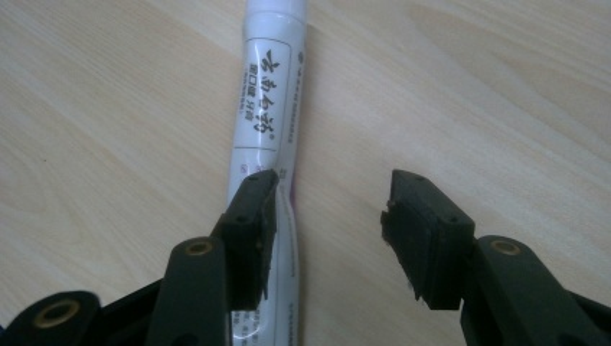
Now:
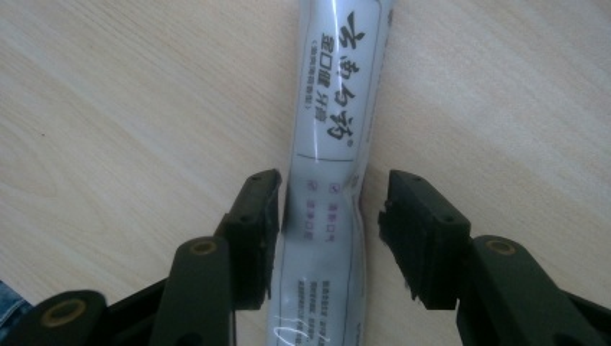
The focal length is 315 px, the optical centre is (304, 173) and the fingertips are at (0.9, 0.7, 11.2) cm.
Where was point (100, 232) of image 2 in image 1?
[75, 242]
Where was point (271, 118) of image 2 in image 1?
[228, 140]
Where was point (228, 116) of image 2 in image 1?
[194, 139]
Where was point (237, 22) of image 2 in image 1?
[205, 73]
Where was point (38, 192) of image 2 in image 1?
[29, 209]
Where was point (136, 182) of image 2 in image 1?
[114, 195]
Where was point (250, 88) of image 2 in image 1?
[211, 118]
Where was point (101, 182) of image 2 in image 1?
[85, 197]
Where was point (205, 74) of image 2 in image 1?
[179, 109]
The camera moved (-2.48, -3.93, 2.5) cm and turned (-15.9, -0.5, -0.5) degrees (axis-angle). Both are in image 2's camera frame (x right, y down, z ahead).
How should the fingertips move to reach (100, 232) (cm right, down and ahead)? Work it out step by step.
Same point in image 1: (75, 242)
Lens distortion: small
With the camera's turn undone = (75, 242) rotated by (15.9, 0.5, 0.5) degrees = (84, 151)
Parallax in y = 151 − 232 = -81 px
Pixels from centre = 151 − 173 = -22 px
Depth = (focal length × move down − pixels from centre × move ahead) ÷ parallax = (315 × (-3.93) − (-22) × 2.5) ÷ (-81) = (-1237.95 − (-55)) ÷ (-81) = -1182.95 ÷ (-81) = 14.6 cm
Right of the camera ≈ -9.6 cm
Down from the camera ≈ 2.8 cm
From the fingertips = (right, down, depth) − fingertips = (-9.6, 2.8, 14.6) − (0.9, 0.7, 11.2) = (-10.5, 2.1, 3.4) cm
Between the fingers? no
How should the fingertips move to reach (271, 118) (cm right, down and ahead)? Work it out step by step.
Same point in image 1: (228, 140)
Lens distortion: small
With the camera's turn undone = (228, 140) rotated by (15.9, 0.5, 0.5) degrees = (226, 46)
Parallax in y = 46 − 118 = -72 px
Pixels from centre = 46 − 173 = -127 px
Depth = (focal length × move down − pixels from centre × move ahead) ÷ parallax = (315 × (-3.93) − (-127) × 2.5) ÷ (-72) = (-1237.95 − (-317.5)) ÷ (-72) = -920.45 ÷ (-72) = 12.8 cm
Right of the camera = (x − centre x) × depth ÷ focal length = (271 − 304) × 12.8 ÷ 315 = -1.3 cm
Down from the camera = (y − centre y) × depth ÷ focal length = (118 − 173) × 12.8 ÷ 315 = -2.2 cm
From the fingertips = (right, down, depth) − fingertips = (-1.3, -2.2, 12.8) − (0.9, 0.7, 11.2) = (-2.2, -2.9, 1.6) cm
Between the fingers? no
